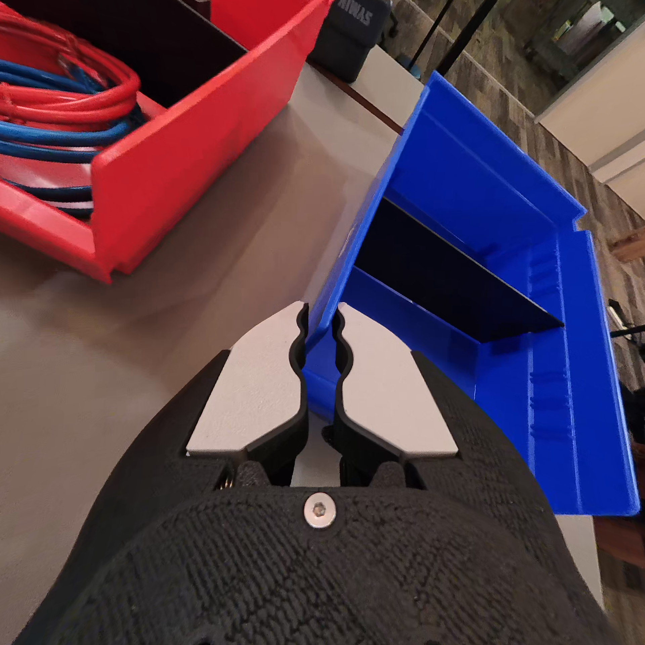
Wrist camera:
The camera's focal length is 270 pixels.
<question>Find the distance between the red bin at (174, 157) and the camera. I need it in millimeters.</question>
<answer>About 133 millimeters.</answer>
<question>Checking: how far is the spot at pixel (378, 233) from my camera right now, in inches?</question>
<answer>Maybe 8.4 inches.</answer>
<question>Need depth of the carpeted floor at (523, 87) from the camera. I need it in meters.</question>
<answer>Close to 3.184 meters.</answer>
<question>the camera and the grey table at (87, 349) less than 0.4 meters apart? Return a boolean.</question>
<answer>true</answer>
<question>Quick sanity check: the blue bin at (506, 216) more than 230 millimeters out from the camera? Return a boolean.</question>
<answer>true</answer>
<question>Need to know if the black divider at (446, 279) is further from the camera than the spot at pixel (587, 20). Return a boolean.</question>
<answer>false</answer>
